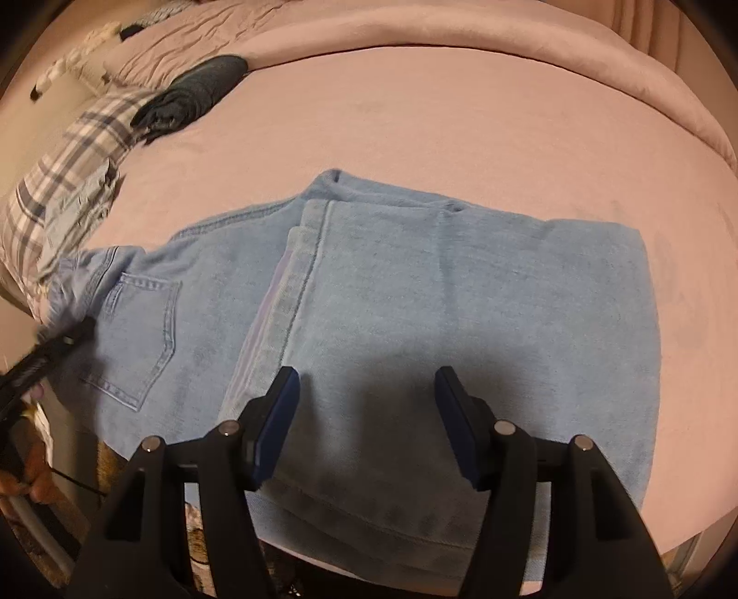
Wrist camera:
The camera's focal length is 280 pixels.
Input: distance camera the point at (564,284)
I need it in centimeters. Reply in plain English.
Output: I'd estimate 13 cm.
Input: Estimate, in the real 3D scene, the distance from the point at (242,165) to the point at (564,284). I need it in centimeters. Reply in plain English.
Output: It's about 29 cm.
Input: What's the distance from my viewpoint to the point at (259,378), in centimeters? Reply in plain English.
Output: The point at (259,378) sits about 13 cm away.
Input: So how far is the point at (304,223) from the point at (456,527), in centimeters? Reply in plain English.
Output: Close to 18 cm.
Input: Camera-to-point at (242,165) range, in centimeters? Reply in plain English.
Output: 25 cm.
